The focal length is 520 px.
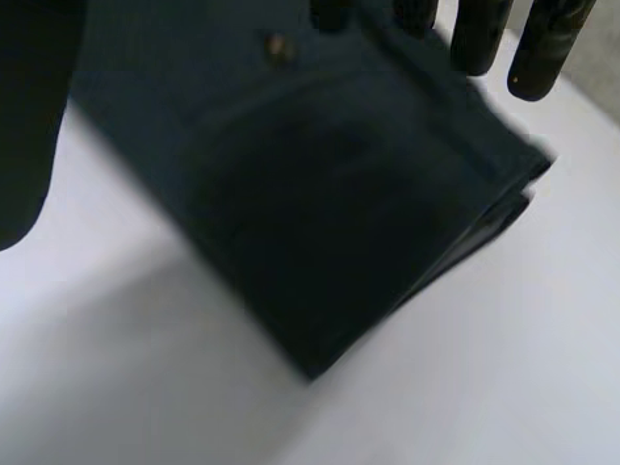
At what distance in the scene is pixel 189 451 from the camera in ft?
0.582

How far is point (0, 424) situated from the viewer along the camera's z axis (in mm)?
163

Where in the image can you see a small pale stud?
(277,46)

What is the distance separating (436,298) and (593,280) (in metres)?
0.150

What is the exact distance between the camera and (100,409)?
17.6 centimetres

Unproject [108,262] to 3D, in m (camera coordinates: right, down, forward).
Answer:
(-0.080, 0.012, 0.207)

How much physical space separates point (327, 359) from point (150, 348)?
2.89 inches

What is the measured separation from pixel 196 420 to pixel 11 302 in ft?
0.255

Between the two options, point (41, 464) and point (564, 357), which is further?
point (564, 357)

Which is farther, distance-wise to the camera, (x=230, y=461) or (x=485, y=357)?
(x=485, y=357)

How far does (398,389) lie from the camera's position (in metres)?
0.225

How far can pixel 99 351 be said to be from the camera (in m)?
0.187

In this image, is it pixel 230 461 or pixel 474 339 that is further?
pixel 474 339

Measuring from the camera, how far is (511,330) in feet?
0.915

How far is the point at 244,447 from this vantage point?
0.185 m

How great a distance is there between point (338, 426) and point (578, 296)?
0.679 feet

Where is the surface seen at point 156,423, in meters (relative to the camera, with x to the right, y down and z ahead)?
(-0.052, 0.065, 0.180)

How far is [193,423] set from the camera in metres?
0.184
